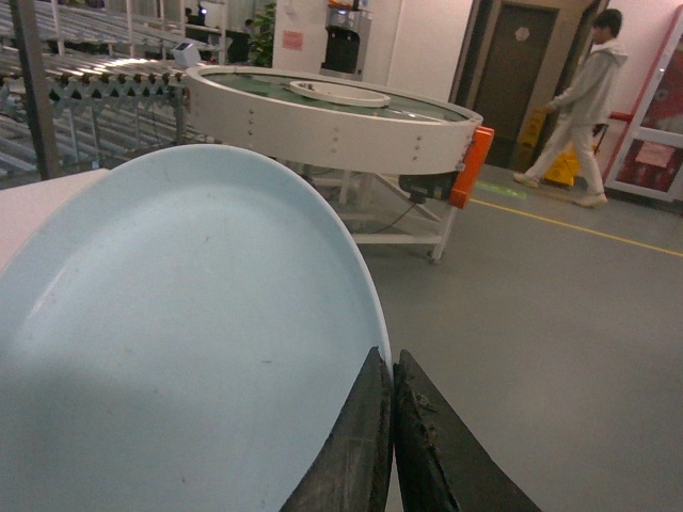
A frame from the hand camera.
point-to-point distance the pale blue tray at pixel (181, 340)–the spot at (115, 493) = 0.051 m
depth of the pale blue tray at pixel (181, 340) = 0.150 m
closest between the spot at (110, 444) and the spot at (128, 240) = the spot at (110, 444)
the spot at (404, 396) depth estimate = 0.084 m
nearer the camera, the spot at (257, 127) or the spot at (73, 446) = the spot at (73, 446)
the spot at (266, 321) depth value = 0.138 m
